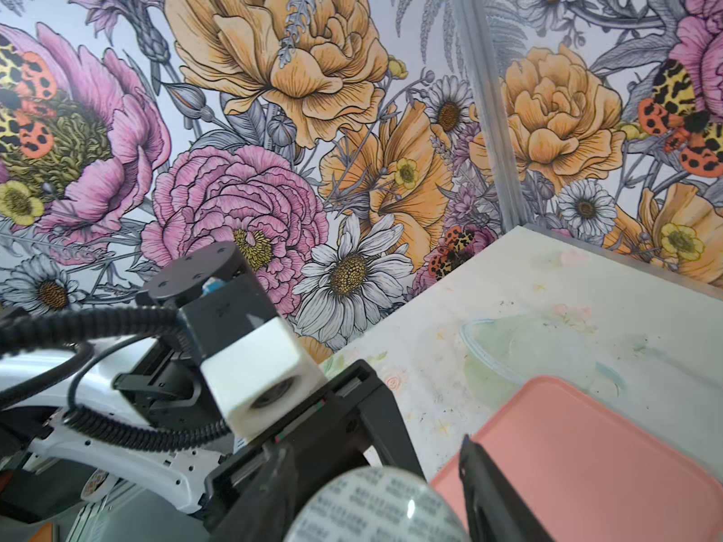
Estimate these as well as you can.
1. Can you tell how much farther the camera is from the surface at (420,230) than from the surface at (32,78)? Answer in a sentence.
The range offset of the surface at (420,230) beyond the surface at (32,78) is 10.5 inches.
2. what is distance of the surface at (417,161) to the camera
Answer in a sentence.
The distance between the lens and the surface at (417,161) is 27.1 inches.
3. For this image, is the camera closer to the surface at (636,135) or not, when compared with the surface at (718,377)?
no
